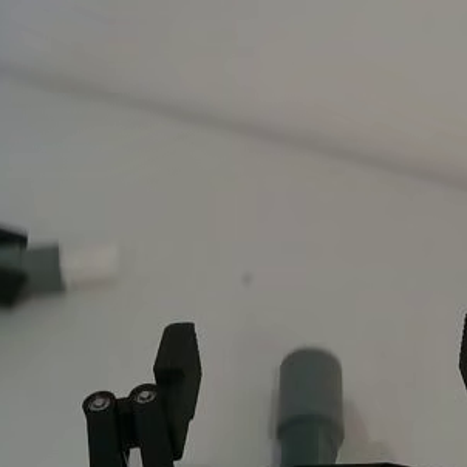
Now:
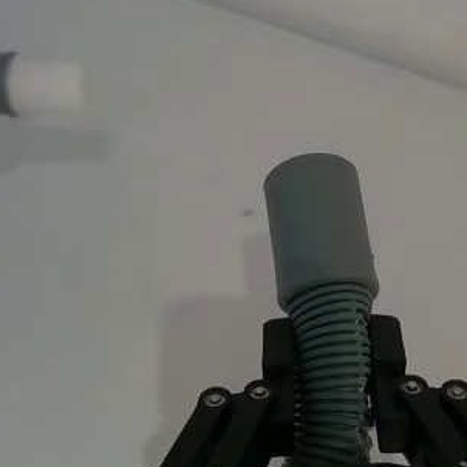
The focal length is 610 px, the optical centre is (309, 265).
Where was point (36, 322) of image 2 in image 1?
[57, 373]
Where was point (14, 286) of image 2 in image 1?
[34, 343]
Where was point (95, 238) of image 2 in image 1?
[106, 300]
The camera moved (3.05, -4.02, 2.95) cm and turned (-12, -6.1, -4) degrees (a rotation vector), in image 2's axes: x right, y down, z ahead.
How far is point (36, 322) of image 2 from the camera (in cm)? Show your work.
In image 1: (57, 373)
Lens distortion: small
With the camera's turn undone = (57, 373) rotated by (12, 6.1, 4) degrees = (131, 228)
Shift in x = 131 - 36 = 95 px
Pixels from centre = 131 - 309 = -178 px
Depth = (focal length × move right - pixels from centre × move ahead) / shift = (610 × 3.05 - (-178) × 2.95) / 95 = (1860.5 - (-525.1)) / 95 = 2385.6 / 95 = 25.1 cm
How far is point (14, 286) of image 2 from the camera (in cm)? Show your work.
In image 1: (34, 343)
Lens distortion: small
With the camera's turn undone = (34, 343) rotated by (12, 6.1, 4) degrees = (109, 198)
Shift in x = 109 - 14 = 95 px
Pixels from centre = 109 - 309 = -200 px
Depth = (focal length × move right - pixels from centre × move ahead) / shift = (610 × 3.05 - (-200) × 2.95) / 95 = (1860.5 - (-590)) / 95 = 2450.5 / 95 = 25.8 cm
